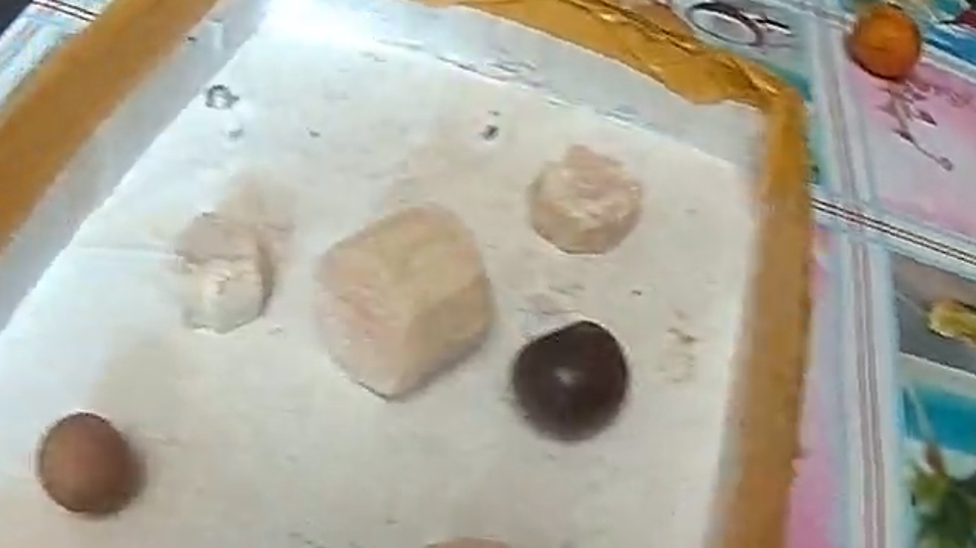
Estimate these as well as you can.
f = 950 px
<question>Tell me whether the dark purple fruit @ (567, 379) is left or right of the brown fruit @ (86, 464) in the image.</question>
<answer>Right.</answer>
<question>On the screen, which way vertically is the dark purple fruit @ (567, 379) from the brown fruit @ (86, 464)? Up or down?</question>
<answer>Up.</answer>
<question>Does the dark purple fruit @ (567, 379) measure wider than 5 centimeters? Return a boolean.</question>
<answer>False</answer>
